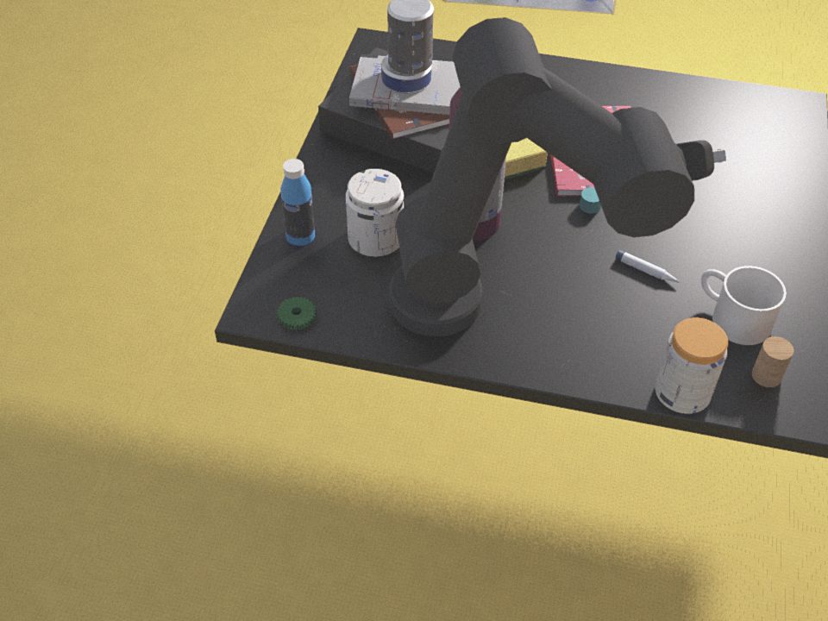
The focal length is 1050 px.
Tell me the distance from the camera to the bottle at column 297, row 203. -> ~1.58 meters.
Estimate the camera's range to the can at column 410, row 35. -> ~1.68 meters.
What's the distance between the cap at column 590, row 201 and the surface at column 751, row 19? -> ~1.97 meters.
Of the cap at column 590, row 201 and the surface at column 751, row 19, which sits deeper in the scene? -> The surface at column 751, row 19.
